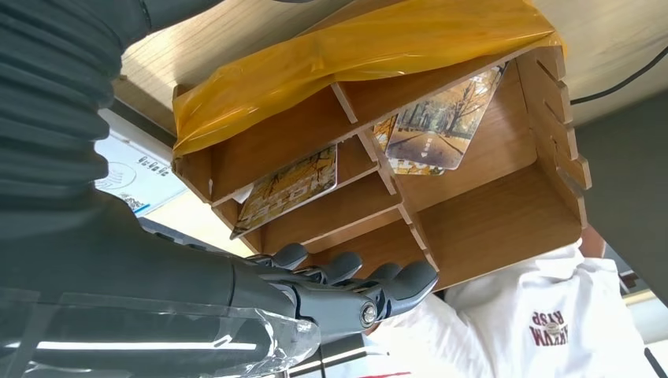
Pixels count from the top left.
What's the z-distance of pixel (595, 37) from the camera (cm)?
Approximately 26.8 centimetres.

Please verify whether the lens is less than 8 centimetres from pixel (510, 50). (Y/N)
N

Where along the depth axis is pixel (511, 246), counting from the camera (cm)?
23.2 centimetres.

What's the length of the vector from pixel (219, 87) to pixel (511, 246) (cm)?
Close to 21.6 centimetres.

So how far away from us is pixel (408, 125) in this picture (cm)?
Close to 22.5 centimetres.

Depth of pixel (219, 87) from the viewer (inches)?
Close to 7.7 inches.

